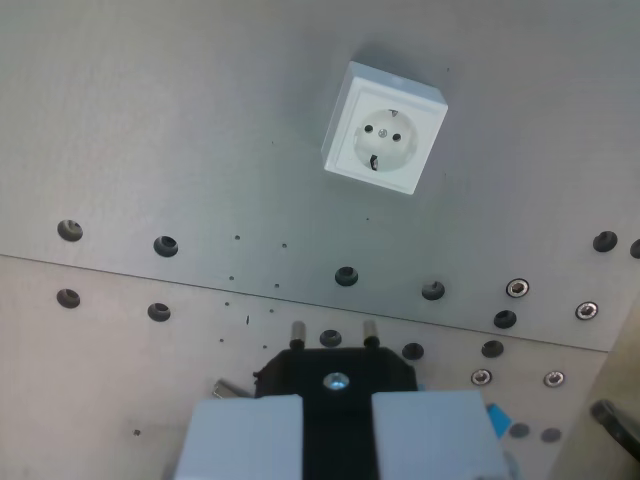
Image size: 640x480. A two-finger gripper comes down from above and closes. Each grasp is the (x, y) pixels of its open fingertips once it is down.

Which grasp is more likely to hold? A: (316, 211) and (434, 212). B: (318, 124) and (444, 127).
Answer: B

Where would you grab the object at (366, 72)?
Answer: [[321, 108], [439, 143]]

